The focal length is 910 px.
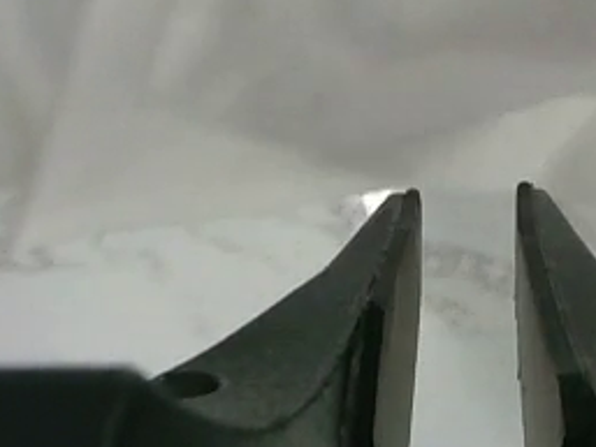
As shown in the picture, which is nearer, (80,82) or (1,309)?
(80,82)

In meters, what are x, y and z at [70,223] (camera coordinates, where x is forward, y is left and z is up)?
(0.220, 0.050, 0.001)

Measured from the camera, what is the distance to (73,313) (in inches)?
9.16

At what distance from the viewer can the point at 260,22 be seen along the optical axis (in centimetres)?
19.3

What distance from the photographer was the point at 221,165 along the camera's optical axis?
8.27 inches

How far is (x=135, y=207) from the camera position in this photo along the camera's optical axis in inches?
8.54

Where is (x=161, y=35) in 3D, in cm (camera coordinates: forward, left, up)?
(19.6, 2.8, 4.0)

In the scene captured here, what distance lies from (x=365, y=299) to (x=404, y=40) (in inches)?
4.04

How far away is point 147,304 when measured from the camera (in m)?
0.230

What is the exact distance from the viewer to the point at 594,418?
7.1cm

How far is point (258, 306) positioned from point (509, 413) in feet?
0.232

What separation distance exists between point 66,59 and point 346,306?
123 mm

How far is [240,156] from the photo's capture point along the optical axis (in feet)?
0.684

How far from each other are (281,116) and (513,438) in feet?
0.353

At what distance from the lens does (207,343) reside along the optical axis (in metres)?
0.234

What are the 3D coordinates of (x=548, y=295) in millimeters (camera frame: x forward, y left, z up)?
(106, -29, -9)

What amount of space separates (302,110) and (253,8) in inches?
0.98

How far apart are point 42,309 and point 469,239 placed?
102mm

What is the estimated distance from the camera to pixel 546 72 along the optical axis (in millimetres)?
192
